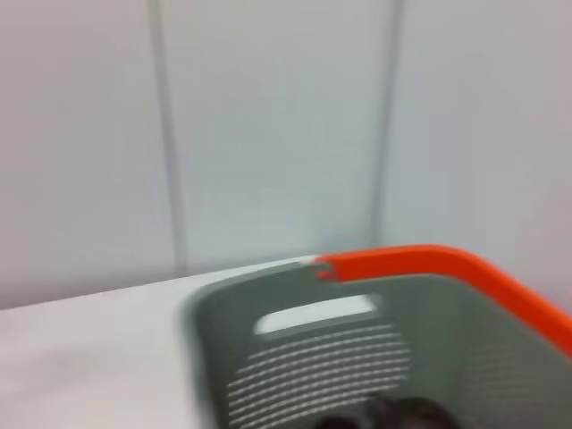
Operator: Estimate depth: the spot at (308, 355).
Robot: 45.3 centimeters.
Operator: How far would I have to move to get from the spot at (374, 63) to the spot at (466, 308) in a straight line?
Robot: 37.7 centimeters.
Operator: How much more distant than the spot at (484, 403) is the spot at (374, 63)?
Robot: 24.6 centimeters.
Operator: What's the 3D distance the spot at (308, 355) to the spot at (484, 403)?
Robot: 15.6 centimeters.
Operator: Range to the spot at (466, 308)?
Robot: 45.7 centimeters.
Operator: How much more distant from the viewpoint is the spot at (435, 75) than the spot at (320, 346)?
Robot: 20.4 centimeters.
